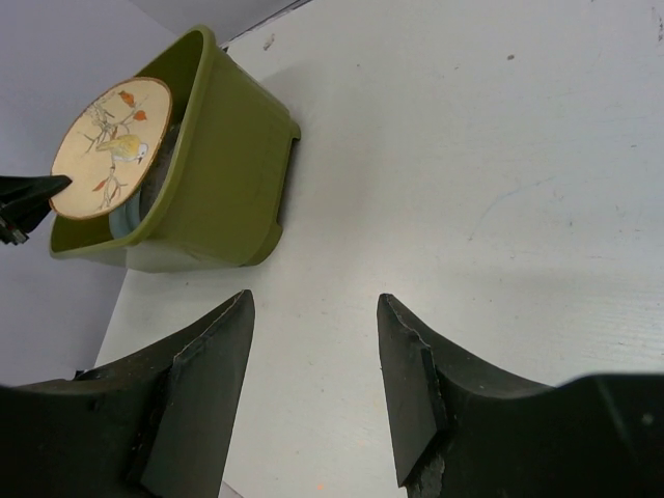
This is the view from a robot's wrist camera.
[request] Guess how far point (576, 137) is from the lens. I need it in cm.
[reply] Maybe 31.7 centimetres.
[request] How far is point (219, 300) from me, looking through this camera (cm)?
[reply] Point (219, 300) sits about 56.8 centimetres away.
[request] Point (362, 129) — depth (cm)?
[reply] Roughly 48.2 centimetres from the viewpoint.
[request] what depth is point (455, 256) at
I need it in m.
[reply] Depth: 0.354 metres.
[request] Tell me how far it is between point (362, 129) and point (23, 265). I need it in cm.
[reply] 65.8 centimetres or so.
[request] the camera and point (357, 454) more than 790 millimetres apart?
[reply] No
